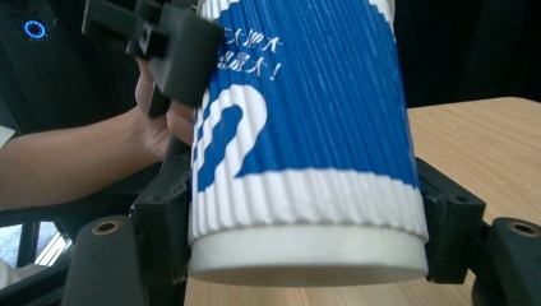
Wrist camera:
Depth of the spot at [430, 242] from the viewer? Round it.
About 7 centimeters
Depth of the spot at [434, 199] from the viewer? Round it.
About 7 centimeters
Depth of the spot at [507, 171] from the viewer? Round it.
About 32 centimeters
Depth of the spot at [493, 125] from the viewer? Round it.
About 43 centimeters
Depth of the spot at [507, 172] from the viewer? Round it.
About 32 centimeters
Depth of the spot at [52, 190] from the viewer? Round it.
About 32 centimeters
